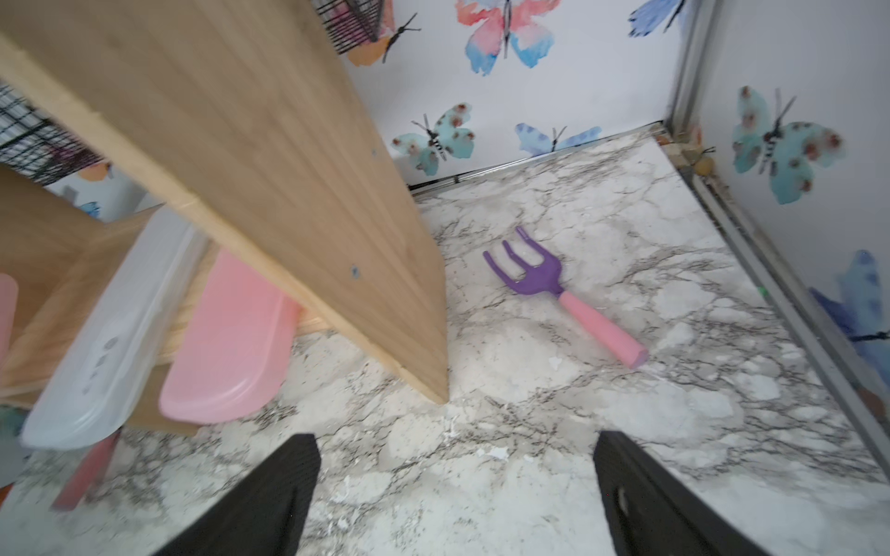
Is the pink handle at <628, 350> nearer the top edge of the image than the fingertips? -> yes
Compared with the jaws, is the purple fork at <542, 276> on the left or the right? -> right
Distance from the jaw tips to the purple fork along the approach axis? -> 297mm
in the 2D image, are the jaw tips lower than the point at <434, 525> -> no
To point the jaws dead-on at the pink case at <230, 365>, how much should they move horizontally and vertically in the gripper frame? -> 125mm to the left, 34mm down
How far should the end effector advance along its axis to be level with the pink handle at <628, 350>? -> 187mm
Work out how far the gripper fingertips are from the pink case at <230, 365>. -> 149mm
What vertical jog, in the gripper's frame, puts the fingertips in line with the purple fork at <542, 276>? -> 92mm down
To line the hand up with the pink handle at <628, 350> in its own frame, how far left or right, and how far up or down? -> 179mm to the right, 113mm down
